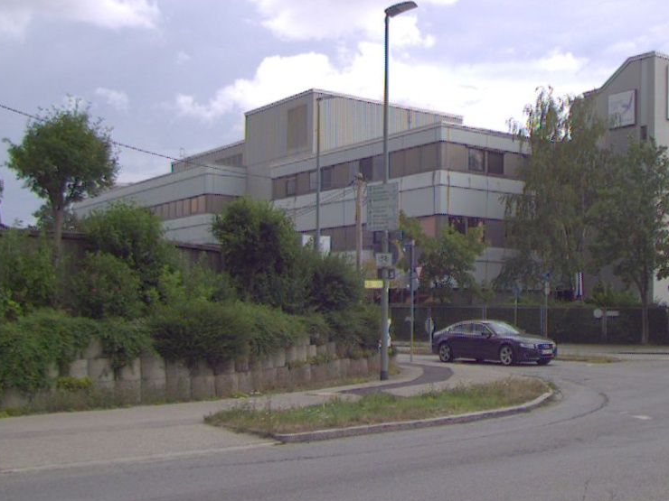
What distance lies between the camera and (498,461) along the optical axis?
8378 mm

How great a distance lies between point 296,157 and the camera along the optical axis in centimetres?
6848

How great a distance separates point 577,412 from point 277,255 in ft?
38.5

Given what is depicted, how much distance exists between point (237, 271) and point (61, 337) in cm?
618

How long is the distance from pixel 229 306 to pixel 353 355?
17.3ft

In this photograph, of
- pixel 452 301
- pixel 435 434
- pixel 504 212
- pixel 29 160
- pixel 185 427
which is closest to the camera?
pixel 435 434

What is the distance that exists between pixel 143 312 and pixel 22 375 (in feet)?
8.48

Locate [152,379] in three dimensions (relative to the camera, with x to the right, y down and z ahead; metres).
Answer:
(-3.29, 2.29, 16.37)

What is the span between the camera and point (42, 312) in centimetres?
1579

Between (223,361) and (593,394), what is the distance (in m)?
7.01

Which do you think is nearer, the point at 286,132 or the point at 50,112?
the point at 50,112

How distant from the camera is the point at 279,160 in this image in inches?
2775

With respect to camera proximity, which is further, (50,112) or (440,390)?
(50,112)

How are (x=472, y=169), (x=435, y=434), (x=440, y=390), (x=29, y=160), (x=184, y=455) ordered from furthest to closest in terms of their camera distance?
(x=472, y=169) > (x=29, y=160) > (x=440, y=390) > (x=435, y=434) > (x=184, y=455)

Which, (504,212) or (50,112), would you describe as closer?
(50,112)

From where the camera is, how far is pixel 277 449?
9.17 m

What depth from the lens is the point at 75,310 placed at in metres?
16.8

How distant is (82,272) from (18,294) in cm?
130

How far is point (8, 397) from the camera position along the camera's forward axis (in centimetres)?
1499

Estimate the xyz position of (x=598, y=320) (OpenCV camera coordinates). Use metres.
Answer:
(12.50, 3.19, 41.28)

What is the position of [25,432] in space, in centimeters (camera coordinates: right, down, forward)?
(-376, 216, 1103)

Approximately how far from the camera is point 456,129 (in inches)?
2201

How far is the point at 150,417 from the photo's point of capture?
40.7 ft
